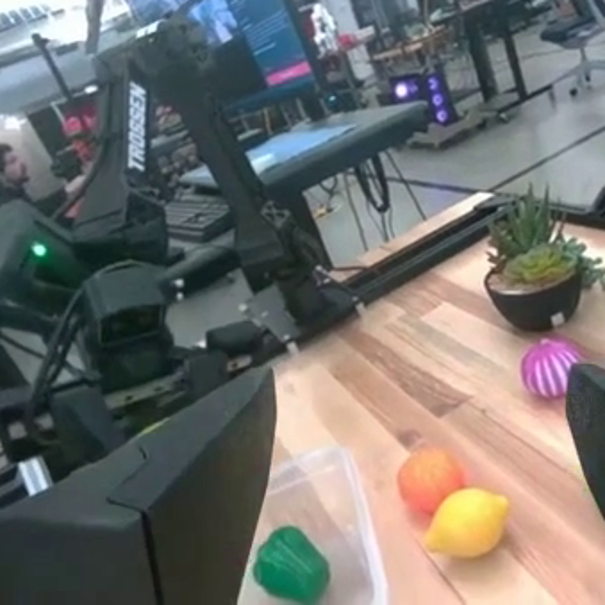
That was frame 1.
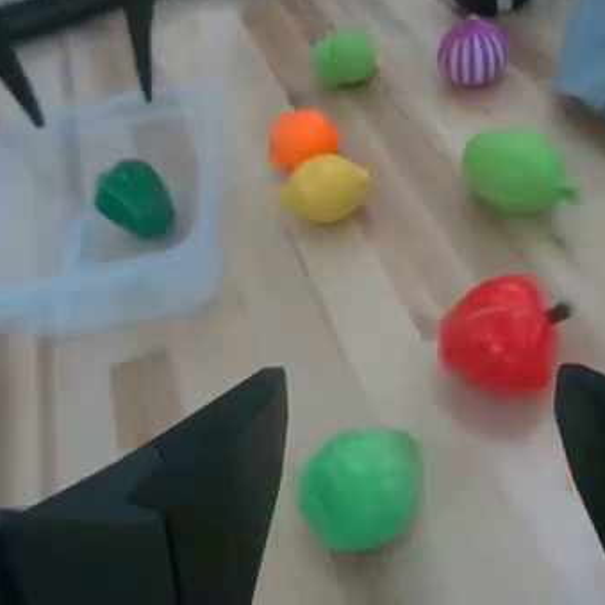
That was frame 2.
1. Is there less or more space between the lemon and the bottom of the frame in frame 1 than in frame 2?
Less
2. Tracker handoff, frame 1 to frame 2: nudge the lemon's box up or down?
Up
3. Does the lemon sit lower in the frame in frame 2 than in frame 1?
No
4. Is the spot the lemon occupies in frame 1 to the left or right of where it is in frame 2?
Right
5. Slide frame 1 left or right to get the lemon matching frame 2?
Left
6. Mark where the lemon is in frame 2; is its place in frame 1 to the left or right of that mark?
Right
